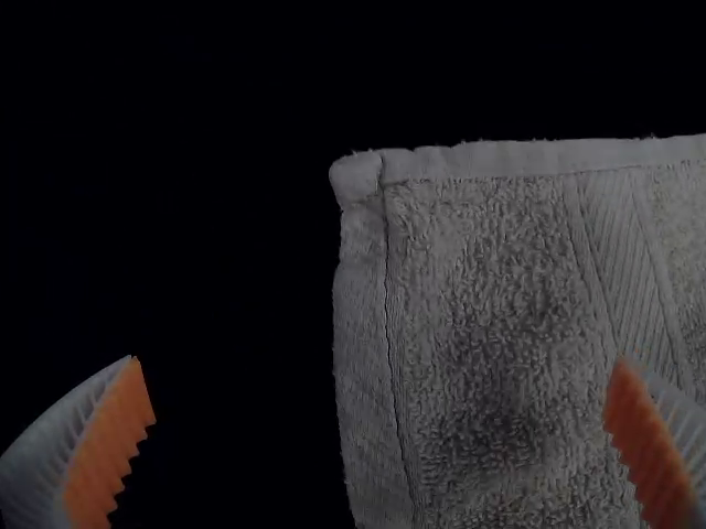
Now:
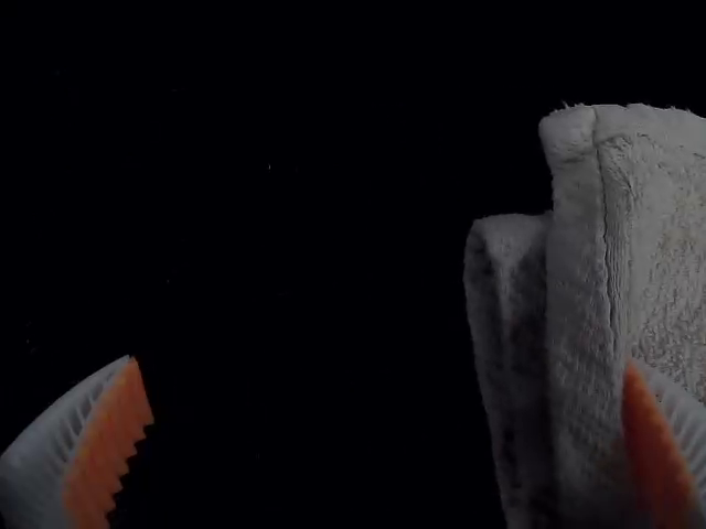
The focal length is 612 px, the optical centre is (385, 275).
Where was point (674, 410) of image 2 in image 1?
on the gripper
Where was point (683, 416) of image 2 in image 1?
on the gripper
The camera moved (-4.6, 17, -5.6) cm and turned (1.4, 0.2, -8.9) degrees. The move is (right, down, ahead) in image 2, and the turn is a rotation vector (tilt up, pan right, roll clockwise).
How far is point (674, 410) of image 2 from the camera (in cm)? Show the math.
Match in image 1: it moves with the camera, so can't triangulate
Estimated depth ≈ 9.2 cm
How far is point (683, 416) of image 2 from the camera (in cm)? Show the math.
Match in image 1: it moves with the camera, so can't triangulate
Estimated depth ≈ 9.1 cm
